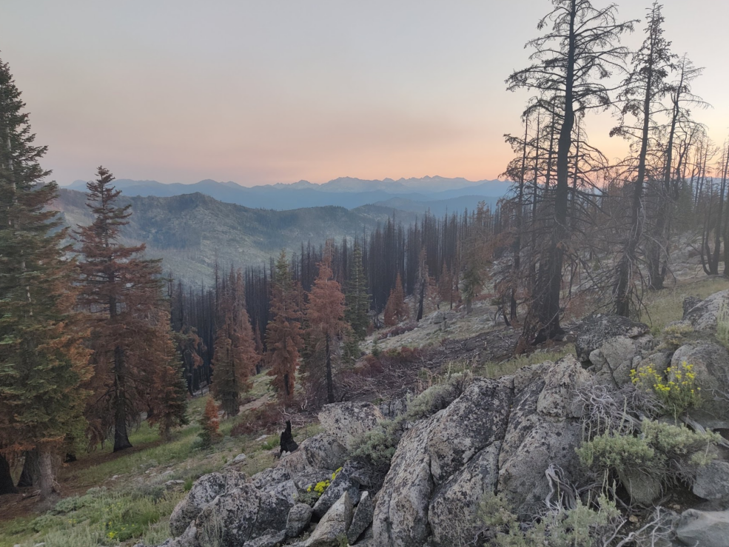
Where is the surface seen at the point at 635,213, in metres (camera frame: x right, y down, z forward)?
(9.33, -2.06, 11.76)

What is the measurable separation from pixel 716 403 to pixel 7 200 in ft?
64.4

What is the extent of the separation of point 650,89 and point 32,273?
75.6 feet

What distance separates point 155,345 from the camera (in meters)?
20.2

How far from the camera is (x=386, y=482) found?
4.50 m

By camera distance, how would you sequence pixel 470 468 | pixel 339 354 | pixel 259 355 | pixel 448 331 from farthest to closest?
pixel 259 355
pixel 448 331
pixel 339 354
pixel 470 468

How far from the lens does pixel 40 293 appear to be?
1241cm

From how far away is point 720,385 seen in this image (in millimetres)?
3735

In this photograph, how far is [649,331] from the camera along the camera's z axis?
249 inches

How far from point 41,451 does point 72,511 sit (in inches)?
169

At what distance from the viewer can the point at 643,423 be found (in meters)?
3.21

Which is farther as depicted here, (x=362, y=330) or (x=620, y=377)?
(x=362, y=330)

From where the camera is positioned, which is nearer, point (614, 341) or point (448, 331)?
point (614, 341)

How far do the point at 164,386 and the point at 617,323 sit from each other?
79.9 feet

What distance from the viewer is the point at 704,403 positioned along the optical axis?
12.0 ft

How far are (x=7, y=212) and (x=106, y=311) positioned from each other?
874cm

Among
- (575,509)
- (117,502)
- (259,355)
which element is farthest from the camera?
(259,355)

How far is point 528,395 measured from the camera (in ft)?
14.7

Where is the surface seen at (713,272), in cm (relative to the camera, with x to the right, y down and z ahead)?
(2265, -3, 2226)

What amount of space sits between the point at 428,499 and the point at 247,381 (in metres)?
35.4

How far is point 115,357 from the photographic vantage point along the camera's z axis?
19.1 m

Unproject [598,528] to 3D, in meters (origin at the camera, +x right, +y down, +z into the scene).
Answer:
(1.88, 2.06, 2.75)

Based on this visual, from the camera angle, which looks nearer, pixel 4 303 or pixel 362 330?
pixel 4 303
